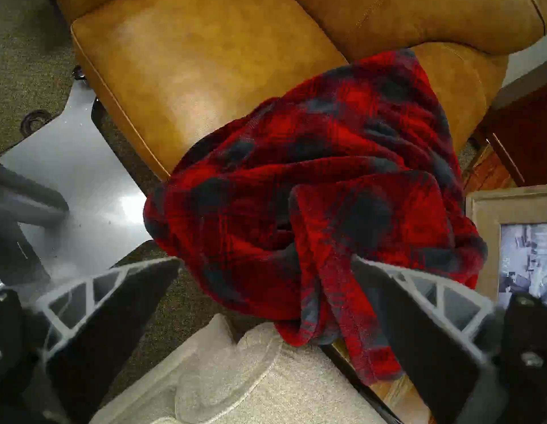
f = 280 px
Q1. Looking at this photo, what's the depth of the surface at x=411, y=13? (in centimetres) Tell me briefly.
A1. It's roughly 54.4 centimetres from the lens.

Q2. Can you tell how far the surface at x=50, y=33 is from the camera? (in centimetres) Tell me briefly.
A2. Approximately 91.9 centimetres.

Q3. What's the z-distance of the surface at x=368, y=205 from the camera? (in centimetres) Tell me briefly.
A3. 24.8 centimetres from the camera.

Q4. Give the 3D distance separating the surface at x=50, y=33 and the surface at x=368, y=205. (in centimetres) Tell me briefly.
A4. Approximately 143.5 centimetres.

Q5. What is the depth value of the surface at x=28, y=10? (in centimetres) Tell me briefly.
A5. Maybe 89.6 centimetres.

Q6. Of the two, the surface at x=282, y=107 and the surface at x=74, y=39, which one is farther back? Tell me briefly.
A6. The surface at x=74, y=39 is farther.

